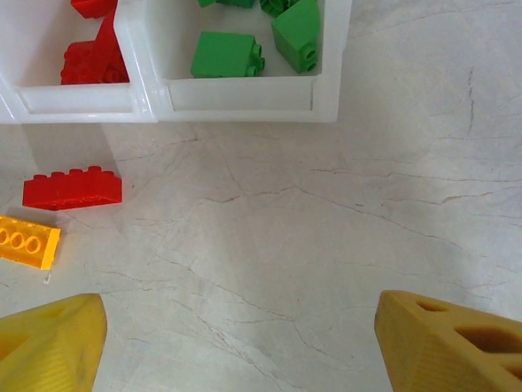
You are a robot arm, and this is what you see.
the orange brick seen at (21, 241) sideways correction ... left by 169mm
the red brick seen at (73, 189) offset from gripper (L/R) ... left by 116mm
